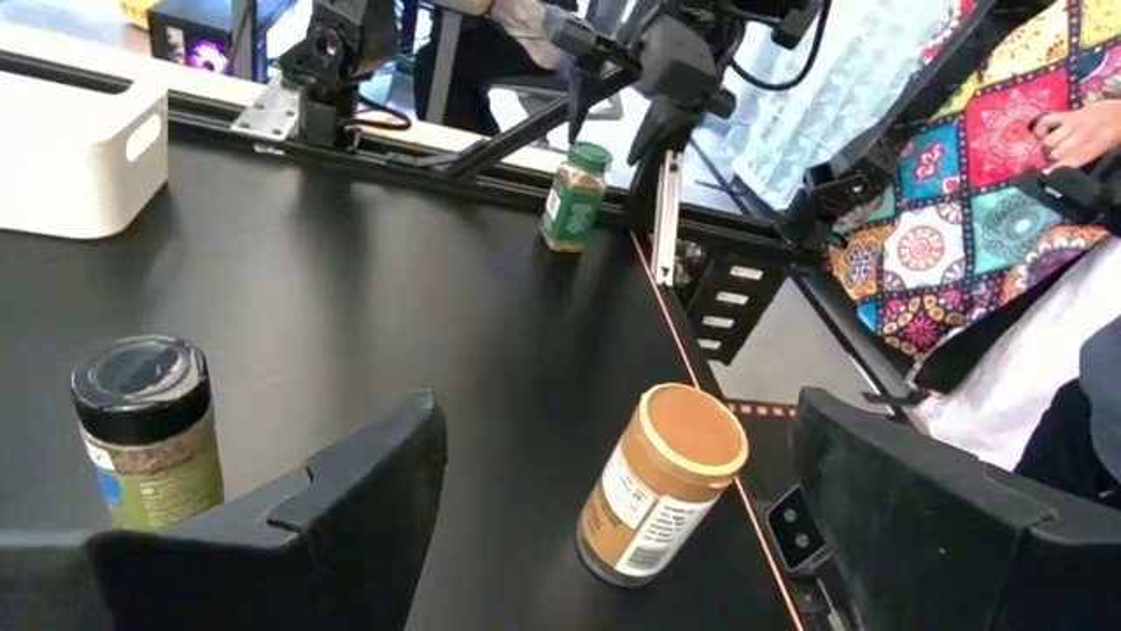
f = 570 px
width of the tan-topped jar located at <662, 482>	6 cm
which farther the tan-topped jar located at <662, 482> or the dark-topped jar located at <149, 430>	the tan-topped jar
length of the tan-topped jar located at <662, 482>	12 cm
